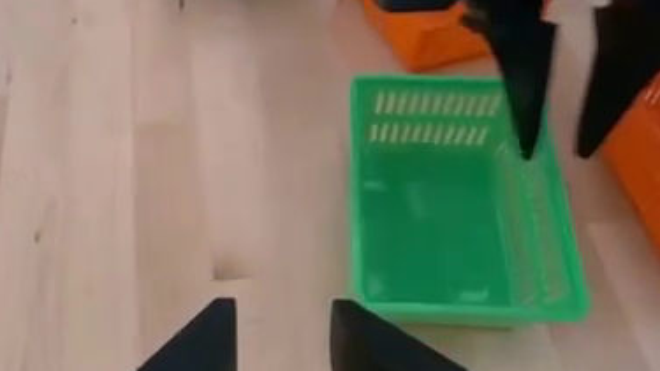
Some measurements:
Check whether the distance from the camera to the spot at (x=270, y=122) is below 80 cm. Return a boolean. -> True
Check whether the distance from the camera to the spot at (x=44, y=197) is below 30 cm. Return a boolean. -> False
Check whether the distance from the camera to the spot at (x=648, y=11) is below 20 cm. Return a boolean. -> False
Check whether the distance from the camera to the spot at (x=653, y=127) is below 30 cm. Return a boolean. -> False
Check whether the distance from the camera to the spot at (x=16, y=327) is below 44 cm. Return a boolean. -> True
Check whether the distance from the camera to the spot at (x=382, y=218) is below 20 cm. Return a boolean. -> False
